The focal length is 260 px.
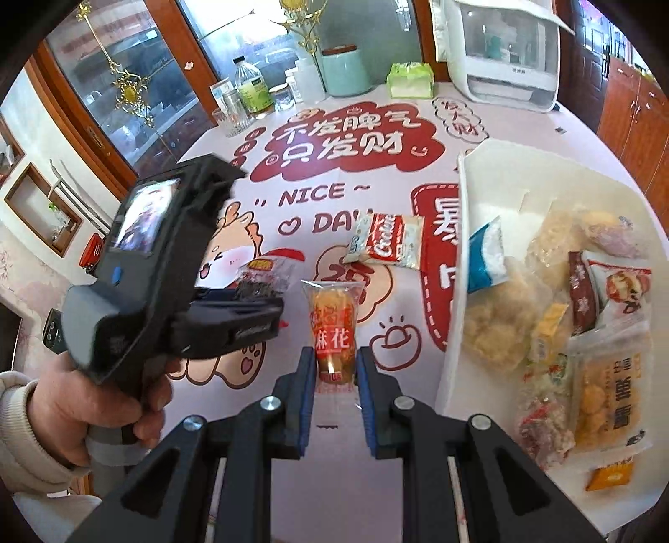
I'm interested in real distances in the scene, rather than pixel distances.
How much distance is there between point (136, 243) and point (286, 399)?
0.097 metres

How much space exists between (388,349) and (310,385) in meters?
0.123

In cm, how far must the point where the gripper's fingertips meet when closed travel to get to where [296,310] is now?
12.3

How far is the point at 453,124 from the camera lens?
1.136ft

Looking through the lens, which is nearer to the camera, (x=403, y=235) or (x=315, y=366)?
(x=315, y=366)

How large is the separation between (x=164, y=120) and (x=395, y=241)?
1870 millimetres

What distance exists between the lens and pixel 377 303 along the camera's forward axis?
228 mm

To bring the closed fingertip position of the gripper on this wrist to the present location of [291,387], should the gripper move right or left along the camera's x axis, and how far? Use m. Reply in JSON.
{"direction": "left", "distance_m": 0.018}

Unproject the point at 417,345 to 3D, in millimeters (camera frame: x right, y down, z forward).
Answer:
(68, 48, 200)

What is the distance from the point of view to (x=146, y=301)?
0.085m

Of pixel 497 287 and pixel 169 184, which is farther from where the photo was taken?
pixel 497 287

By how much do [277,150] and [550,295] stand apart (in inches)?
18.66

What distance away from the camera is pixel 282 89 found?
509 mm

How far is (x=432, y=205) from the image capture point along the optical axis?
267 mm

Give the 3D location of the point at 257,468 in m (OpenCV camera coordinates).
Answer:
(-0.020, 0.046, 0.051)

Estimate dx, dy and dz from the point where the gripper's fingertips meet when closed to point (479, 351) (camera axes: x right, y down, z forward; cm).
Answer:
(10.7, 1.2, 3.7)

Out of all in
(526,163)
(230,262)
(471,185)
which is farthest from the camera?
(230,262)

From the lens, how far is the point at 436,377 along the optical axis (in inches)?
7.22

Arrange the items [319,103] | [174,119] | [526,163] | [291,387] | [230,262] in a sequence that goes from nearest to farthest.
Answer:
[291,387] < [526,163] < [230,262] < [319,103] < [174,119]

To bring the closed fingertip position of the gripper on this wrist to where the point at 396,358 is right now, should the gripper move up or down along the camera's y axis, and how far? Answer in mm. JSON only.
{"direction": "down", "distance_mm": 22}

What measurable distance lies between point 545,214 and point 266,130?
22.15 inches

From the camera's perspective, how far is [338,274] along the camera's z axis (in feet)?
0.829

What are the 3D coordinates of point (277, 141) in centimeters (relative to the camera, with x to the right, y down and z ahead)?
(-11.6, -29.4, 44.5)

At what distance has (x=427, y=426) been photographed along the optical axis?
0.214 feet

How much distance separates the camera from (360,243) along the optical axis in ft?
0.803

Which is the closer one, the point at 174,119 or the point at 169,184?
the point at 169,184

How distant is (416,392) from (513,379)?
0.268ft
